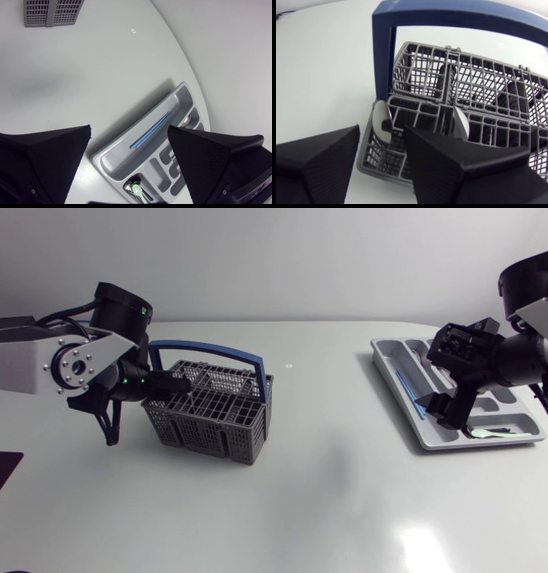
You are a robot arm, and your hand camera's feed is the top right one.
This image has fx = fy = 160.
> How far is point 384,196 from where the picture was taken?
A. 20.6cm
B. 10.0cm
A
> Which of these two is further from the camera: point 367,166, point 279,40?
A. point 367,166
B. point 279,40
B
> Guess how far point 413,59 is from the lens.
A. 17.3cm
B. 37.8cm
A
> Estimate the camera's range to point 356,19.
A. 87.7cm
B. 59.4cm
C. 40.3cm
C
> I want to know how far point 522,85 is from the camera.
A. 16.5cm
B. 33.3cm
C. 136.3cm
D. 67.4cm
A
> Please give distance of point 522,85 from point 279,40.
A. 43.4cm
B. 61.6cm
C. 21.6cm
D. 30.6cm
B
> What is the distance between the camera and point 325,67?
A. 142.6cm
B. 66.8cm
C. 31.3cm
C
